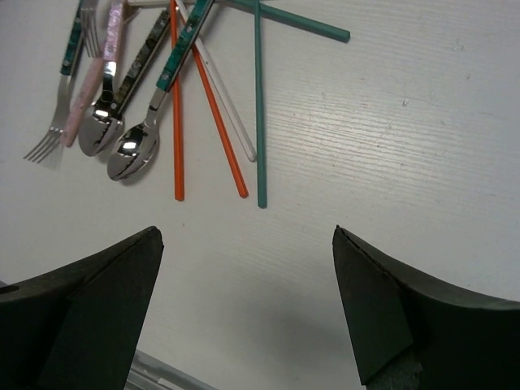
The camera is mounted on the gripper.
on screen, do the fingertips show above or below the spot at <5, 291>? Above.
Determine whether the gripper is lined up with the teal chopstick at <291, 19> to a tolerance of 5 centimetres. Yep.
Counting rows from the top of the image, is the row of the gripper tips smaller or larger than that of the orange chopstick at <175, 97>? Larger.
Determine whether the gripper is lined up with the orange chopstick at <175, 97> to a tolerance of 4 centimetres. Nope.
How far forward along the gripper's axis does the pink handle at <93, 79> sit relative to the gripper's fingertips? About 21.9 centimetres.
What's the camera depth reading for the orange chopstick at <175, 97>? About 29.7 centimetres.
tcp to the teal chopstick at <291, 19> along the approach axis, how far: About 21.1 centimetres.
